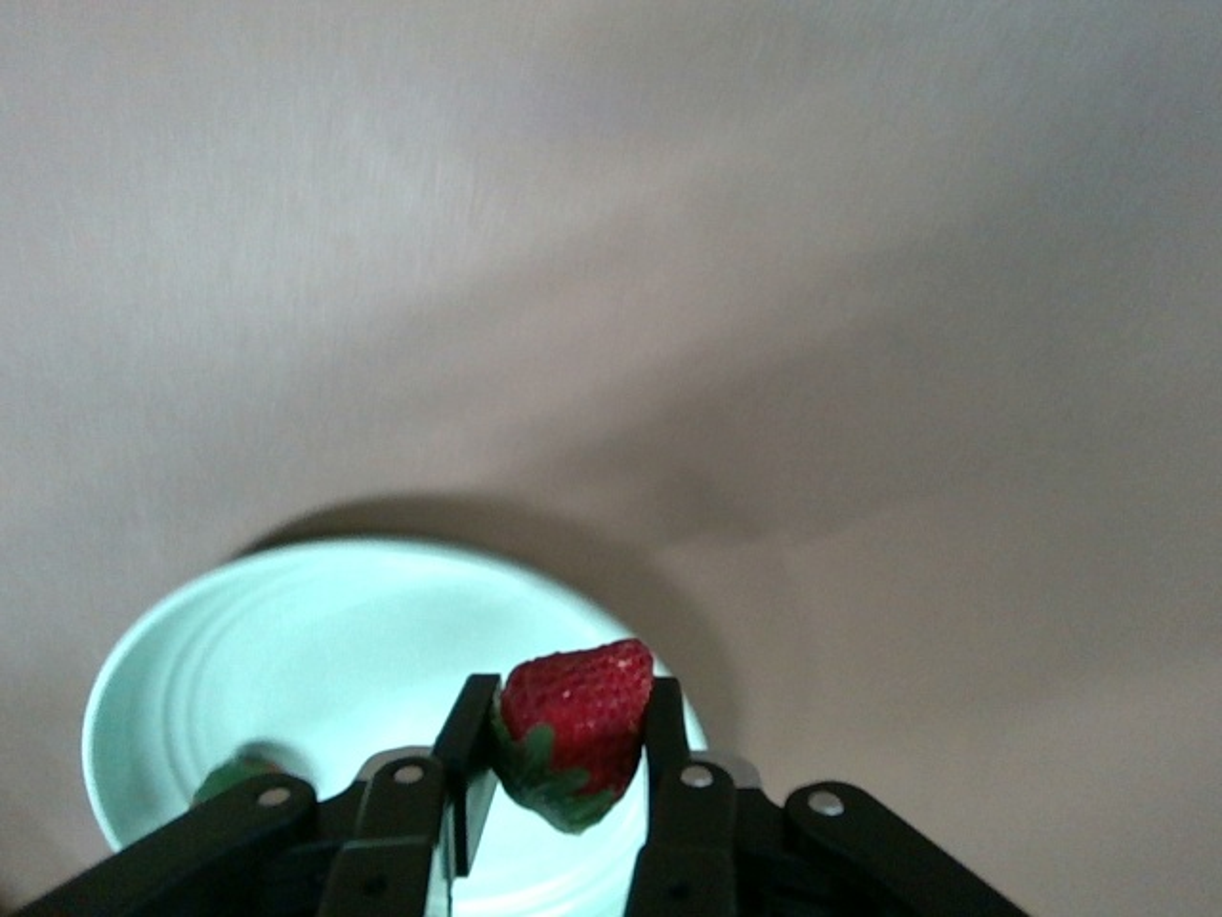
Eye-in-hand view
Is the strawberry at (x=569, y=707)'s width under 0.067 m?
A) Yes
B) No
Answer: A)
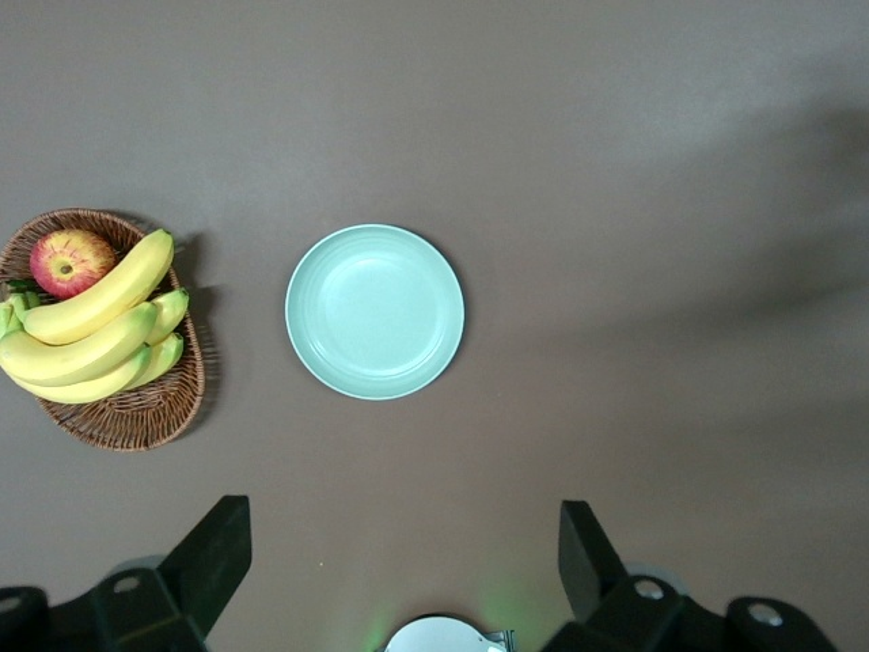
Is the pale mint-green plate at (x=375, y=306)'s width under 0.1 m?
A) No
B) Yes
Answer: A)
